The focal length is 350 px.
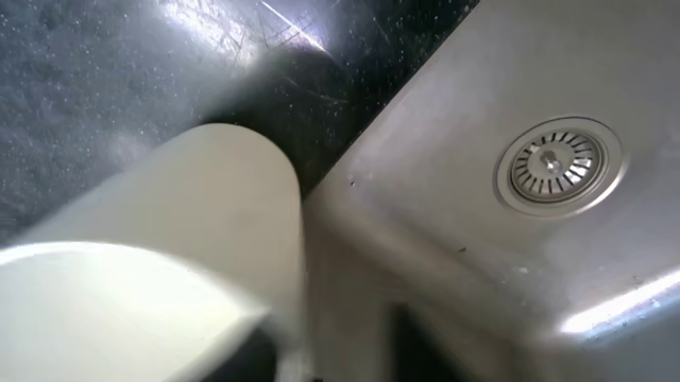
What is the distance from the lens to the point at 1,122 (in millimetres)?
152

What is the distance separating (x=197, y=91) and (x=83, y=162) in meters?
0.076

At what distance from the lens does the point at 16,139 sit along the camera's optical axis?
15.7 centimetres

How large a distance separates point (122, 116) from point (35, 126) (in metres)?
0.045

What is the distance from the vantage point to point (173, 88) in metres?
0.132

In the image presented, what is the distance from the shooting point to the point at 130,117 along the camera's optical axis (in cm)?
14.2

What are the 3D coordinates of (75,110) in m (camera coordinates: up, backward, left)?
(0.035, -0.143, 0.111)

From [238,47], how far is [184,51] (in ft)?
0.067

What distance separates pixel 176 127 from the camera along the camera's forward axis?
142 mm

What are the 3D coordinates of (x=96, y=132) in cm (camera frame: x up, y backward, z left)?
(2.7, -14.9, 10.6)

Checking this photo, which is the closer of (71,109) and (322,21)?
(322,21)

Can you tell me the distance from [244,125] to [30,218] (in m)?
0.150

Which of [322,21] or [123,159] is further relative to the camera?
[123,159]

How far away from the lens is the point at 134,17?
0.385 feet

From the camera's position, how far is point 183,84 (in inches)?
5.12

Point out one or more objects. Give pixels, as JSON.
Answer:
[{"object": "cream cup", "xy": [182, 244]}]

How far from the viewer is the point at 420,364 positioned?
2.47 inches
